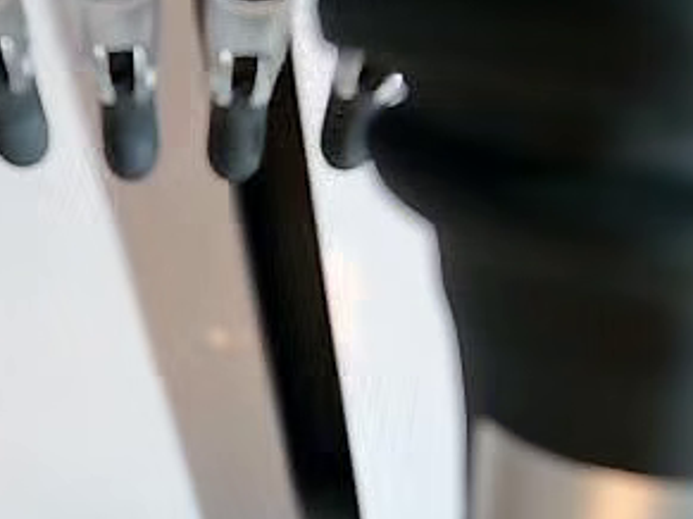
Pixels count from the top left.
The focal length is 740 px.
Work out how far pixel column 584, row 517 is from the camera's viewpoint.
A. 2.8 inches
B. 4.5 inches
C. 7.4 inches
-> A. 2.8 inches
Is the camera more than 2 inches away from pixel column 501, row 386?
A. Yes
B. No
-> A. Yes
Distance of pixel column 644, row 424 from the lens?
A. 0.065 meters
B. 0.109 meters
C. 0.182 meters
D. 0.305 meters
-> A. 0.065 meters
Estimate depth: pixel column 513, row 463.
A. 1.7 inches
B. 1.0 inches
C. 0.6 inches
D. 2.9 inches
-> D. 2.9 inches
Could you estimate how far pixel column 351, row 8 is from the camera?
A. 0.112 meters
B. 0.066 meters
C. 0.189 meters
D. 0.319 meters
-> B. 0.066 meters
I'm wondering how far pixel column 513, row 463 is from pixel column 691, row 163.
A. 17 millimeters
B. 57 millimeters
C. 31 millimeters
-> C. 31 millimeters
